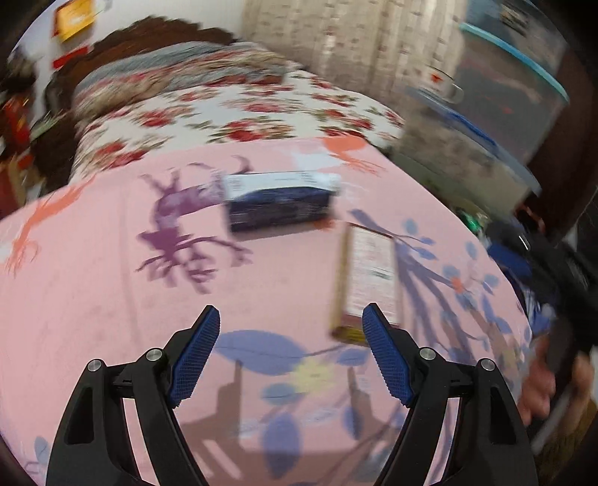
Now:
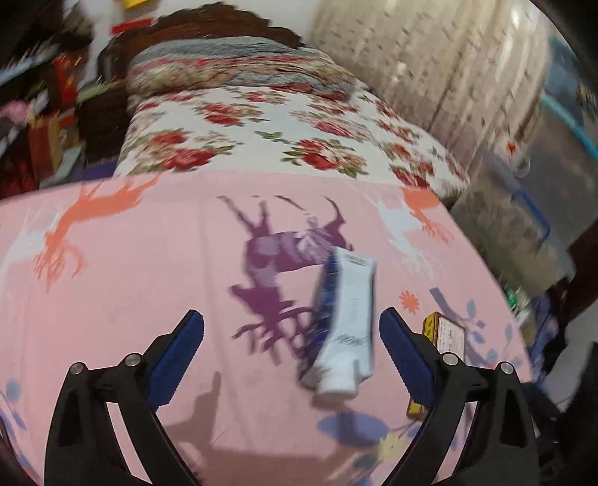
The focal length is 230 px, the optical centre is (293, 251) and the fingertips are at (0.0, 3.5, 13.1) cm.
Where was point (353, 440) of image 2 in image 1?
[260, 364]
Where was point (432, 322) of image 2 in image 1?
[345, 234]
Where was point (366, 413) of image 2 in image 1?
[274, 331]
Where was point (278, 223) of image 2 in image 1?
[187, 182]
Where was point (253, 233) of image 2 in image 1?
[164, 193]
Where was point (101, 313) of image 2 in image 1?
[48, 281]
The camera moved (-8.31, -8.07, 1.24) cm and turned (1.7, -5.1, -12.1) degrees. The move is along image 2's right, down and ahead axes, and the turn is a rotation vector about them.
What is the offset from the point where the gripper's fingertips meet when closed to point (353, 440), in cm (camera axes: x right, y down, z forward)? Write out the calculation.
Match in image 1: (260, 364)
Lens distortion: too large to triangulate
Depth ~ 14.5 cm
Right of the camera ~ 5.2 cm
Down from the camera ~ 16.5 cm
From the fingertips = (right, down, depth) - fingertips = (5.2, 16.5, 14.5) - (0.0, 3.5, 13.1) = (5.2, 13.0, 1.4) cm
Is that point where the fingertips would close? no
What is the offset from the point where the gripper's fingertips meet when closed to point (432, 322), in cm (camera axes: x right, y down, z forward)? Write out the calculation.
Match in image 1: (345, 234)
Lens distortion: too large to triangulate
Depth ~ 22.2 cm
Right of the camera ~ 16.1 cm
Down from the camera ~ 8.3 cm
From the fingertips = (right, down, depth) - fingertips = (16.1, 8.3, 22.2) - (0.0, 3.5, 13.1) = (16.1, 4.8, 9.1) cm
Is that point where the fingertips would close? no
